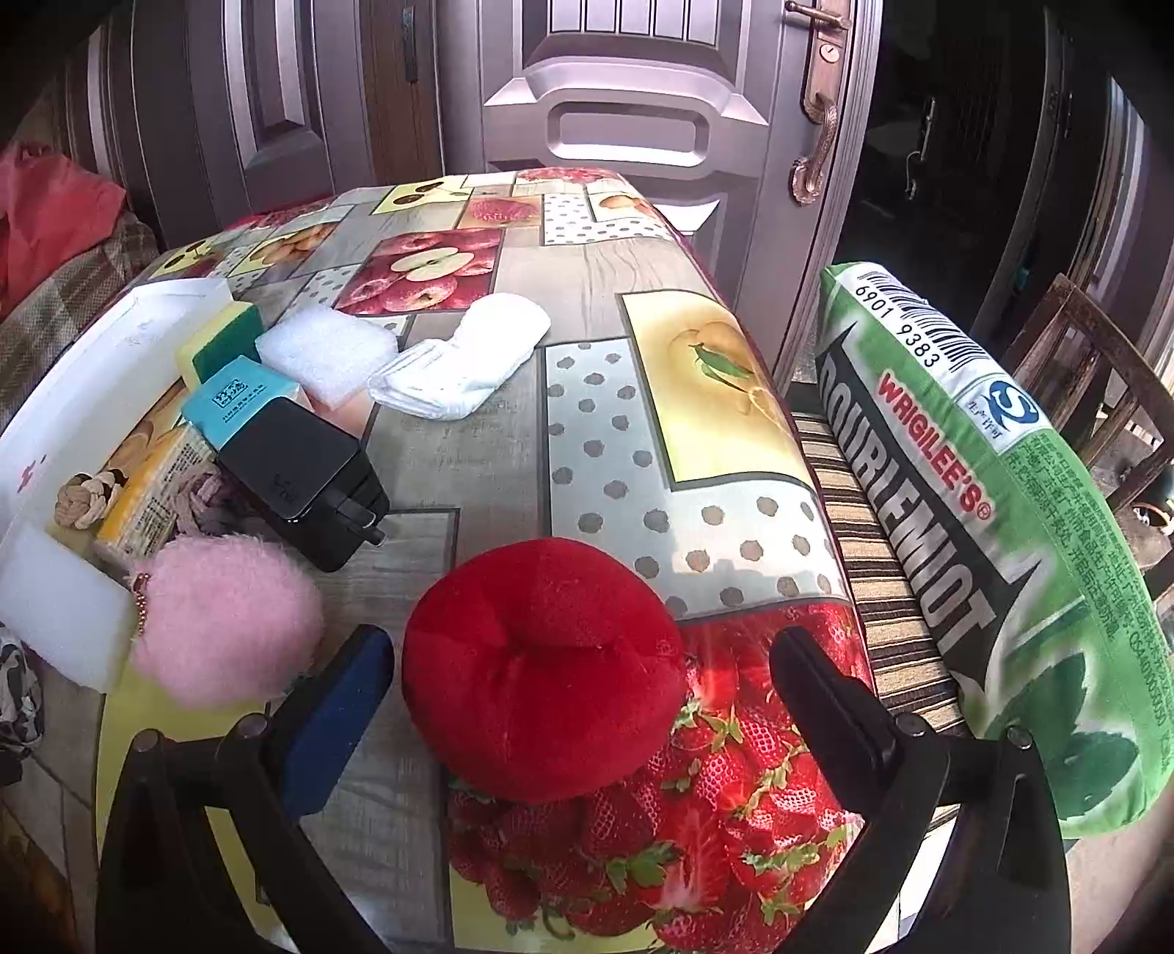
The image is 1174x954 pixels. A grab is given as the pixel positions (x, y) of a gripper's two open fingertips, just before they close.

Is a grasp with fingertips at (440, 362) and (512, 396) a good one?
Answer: Yes

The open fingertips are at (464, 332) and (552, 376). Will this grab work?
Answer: Yes

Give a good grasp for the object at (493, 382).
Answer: [[353, 418], [506, 416]]

